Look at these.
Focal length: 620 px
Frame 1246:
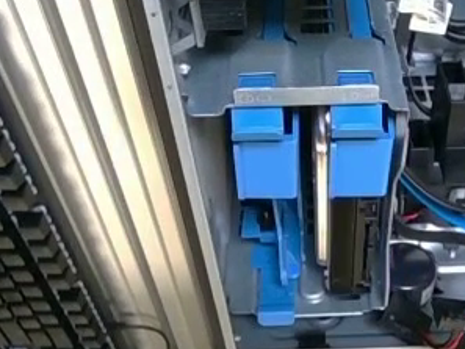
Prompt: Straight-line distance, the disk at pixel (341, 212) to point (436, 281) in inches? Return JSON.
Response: {"result_in": 3.7}

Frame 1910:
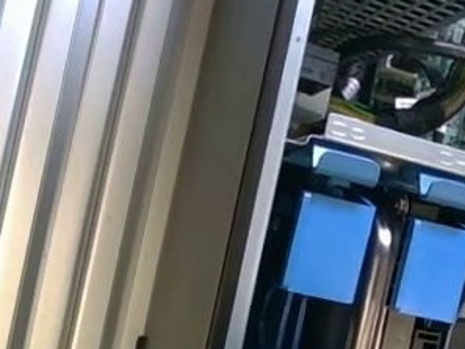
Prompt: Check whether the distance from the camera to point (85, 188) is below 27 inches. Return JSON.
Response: {"result": true}

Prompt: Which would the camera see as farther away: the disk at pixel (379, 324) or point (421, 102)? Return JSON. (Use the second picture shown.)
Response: {"result": "point (421, 102)"}

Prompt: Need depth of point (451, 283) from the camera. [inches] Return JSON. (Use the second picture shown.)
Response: {"result_in": 6.4}

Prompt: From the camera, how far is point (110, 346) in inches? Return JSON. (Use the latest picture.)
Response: {"result_in": 12.0}

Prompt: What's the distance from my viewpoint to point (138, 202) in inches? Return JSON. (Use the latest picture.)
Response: {"result_in": 12.2}

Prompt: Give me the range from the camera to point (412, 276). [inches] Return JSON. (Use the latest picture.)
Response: {"result_in": 6.4}

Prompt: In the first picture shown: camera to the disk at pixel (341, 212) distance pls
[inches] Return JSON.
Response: {"result_in": 9.1}

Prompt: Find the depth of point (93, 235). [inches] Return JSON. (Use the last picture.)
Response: {"result_in": 12.0}

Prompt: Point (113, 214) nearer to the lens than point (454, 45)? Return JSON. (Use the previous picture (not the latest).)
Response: {"result": false}

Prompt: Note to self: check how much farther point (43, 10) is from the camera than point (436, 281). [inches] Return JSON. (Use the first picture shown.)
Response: {"result_in": 2.6}

